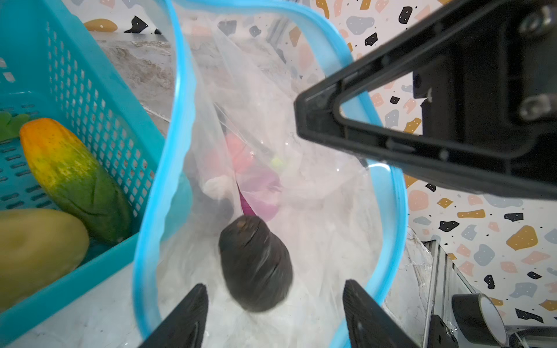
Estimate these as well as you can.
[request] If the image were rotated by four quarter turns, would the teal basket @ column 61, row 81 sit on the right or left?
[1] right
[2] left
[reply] [2] left
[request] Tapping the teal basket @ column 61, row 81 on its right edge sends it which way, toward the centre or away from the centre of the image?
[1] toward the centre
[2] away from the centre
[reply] [2] away from the centre
